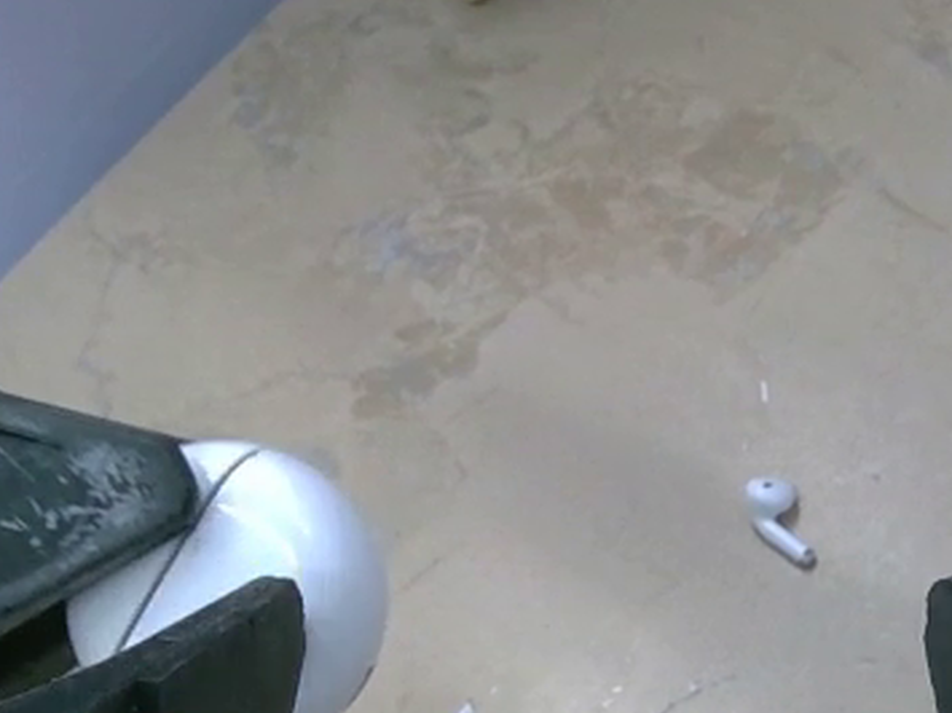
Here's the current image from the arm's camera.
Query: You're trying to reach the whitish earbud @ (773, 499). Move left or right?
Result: Right!
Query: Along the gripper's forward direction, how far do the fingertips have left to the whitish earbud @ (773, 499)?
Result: I'd say 12.9 cm.
